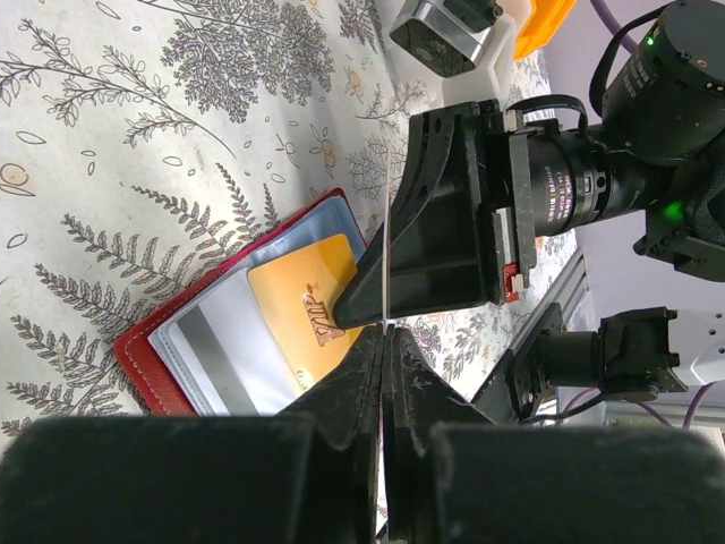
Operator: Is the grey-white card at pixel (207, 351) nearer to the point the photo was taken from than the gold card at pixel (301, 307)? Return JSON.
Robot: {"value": true}
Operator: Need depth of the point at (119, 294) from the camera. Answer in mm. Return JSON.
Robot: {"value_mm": 187}
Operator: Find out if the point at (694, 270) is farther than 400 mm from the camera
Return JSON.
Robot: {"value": false}
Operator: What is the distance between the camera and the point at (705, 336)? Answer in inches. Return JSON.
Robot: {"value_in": 16.8}
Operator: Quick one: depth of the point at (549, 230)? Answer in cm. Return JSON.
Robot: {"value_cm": 26.4}
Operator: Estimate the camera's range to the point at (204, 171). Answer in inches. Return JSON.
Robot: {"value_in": 8.8}
